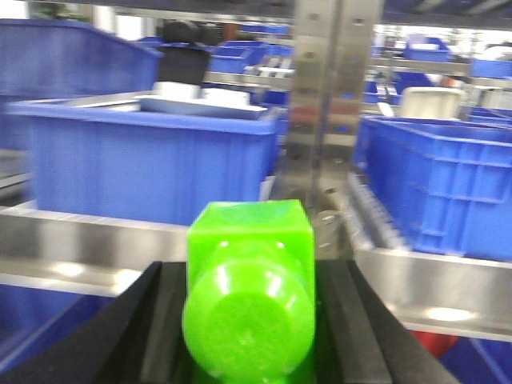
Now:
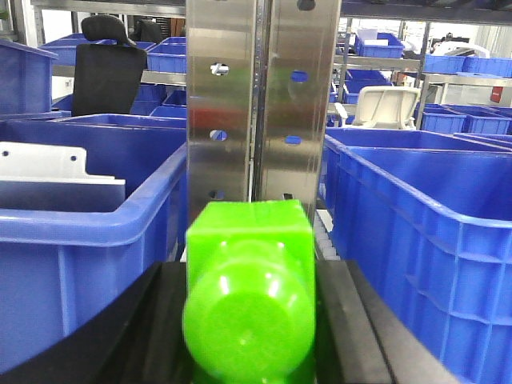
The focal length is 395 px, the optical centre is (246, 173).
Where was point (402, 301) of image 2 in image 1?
[410, 207]
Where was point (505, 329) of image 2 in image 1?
[467, 212]
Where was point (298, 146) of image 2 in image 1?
[349, 103]
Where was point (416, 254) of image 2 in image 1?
[418, 174]
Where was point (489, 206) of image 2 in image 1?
hidden
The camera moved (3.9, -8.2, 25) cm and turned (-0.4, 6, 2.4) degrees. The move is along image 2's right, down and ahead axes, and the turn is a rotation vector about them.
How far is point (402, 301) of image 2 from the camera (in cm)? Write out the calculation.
In image 1: (410, 207)
Lens distortion: small
Without the rotation = (410, 207) rotated by (0.4, -6, -2.4) degrees = (364, 197)
Disparity in y = 197 − 301 = -104 px
Pixels from centre = 197 − 173 = 24 px
Depth = (focal length × move down − pixels from centre × move ahead) / disparity = (395 × (-8.2) − 24 × 25) / (-104) = (-3239 − 600) / (-104) = -3839 / (-104) = 36.9 cm
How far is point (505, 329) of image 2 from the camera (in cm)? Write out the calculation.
In image 1: (467, 212)
Lens distortion: small
Without the rotation = (467, 212) rotated by (0.4, -6, -2.4) degrees = (417, 199)
Disparity in y = 199 − 329 = -130 px
Pixels from centre = 199 − 173 = 26 px
Depth = (focal length × move down − pixels from centre × move ahead) / disparity = (395 × (-8.2) − 26 × 25) / (-130) = (-3239 − 650) / (-130) = -3889 / (-130) = 29.9 cm
